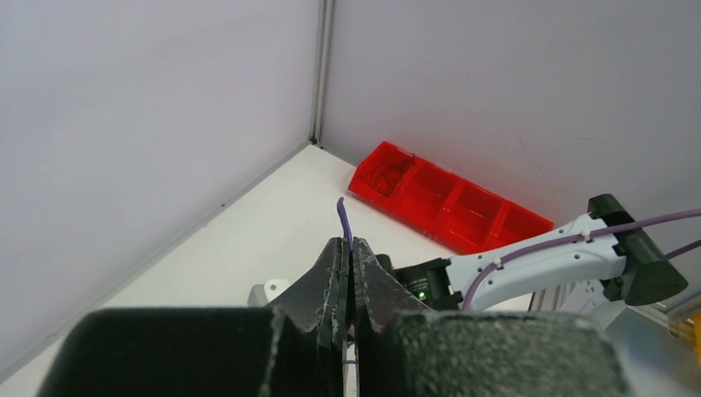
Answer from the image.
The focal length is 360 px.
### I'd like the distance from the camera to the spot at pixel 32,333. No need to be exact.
58 centimeters

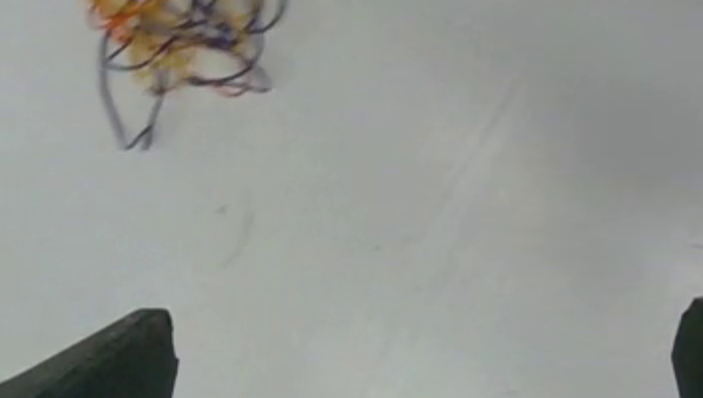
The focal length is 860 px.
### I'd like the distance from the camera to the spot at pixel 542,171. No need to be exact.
41 centimeters

